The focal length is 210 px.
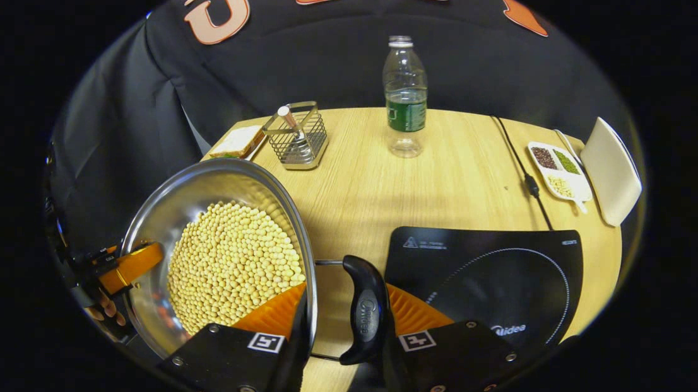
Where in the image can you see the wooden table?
[457,173]

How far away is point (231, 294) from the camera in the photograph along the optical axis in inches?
6.02

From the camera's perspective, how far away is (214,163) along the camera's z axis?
0.18 metres

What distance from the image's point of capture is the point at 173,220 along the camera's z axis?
191mm

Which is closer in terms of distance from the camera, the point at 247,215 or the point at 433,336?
the point at 433,336

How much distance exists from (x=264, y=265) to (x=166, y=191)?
0.17 metres

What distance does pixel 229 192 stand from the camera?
204 mm

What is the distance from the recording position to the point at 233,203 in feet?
0.70

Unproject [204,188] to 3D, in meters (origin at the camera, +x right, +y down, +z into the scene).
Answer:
(-0.170, -0.010, 0.195)

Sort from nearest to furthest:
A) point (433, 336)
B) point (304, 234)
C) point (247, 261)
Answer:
1. point (433, 336)
2. point (304, 234)
3. point (247, 261)

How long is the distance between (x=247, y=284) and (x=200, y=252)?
0.271ft

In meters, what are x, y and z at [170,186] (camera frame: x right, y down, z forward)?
(-0.220, -0.013, 0.177)

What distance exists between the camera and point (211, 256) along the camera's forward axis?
0.18m

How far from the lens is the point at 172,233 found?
0.634 feet

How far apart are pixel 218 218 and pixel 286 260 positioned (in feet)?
0.36

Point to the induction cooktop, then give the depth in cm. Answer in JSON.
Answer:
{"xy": [501, 273], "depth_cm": 16.8}

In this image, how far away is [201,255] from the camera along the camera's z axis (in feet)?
0.58

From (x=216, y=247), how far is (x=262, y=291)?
8.1cm
